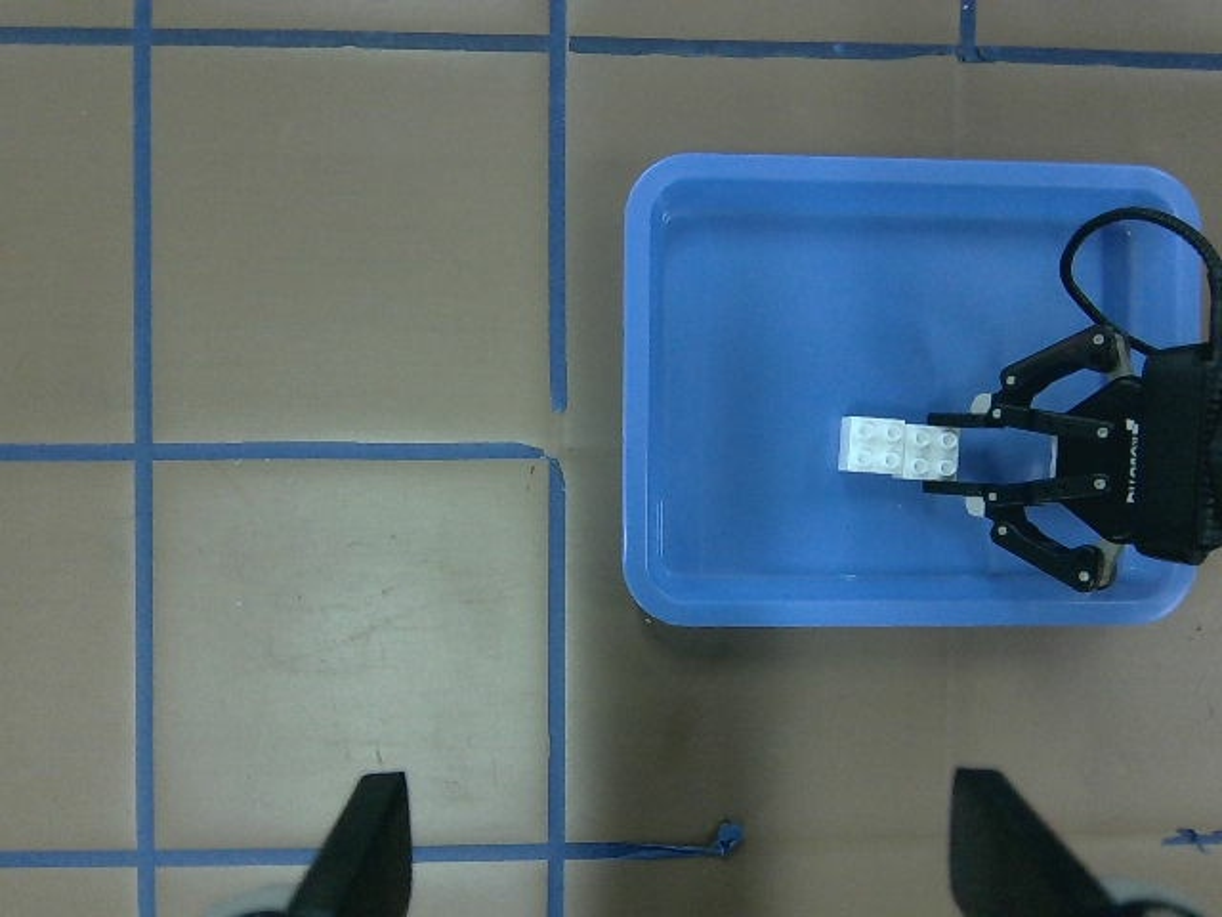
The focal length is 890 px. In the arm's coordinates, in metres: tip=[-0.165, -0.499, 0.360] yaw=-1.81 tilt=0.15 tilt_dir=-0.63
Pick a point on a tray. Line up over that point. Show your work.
Tray: at (804, 291)
Going straight down, the gripper lands at: (608, 574)
Offset right in the picture ~ 0.121 m
Offset up in the picture ~ 0.166 m
Picture right, in the arm's axes = (cos(yaw), sin(yaw)) = (cos(-1.81), sin(-1.81)) = (-0.237, -0.972)
Picture up, in the arm's axes = (-sin(yaw), cos(yaw)) = (0.972, -0.237)
Move = offset right * picture right + offset up * picture up = 0.121 * (-0.237, -0.972) + 0.166 * (0.972, -0.237) = (0.133, -0.157) m
New position = tip + move = (-0.165, -0.499) + (0.133, -0.157) = (-0.032, -0.656) m
Distance to move = sqrt(0.133**2 + (-0.157)**2) = 0.206 m
Lined up to begin with (within 0.02 m)? 0.206 >= 0.02, so no
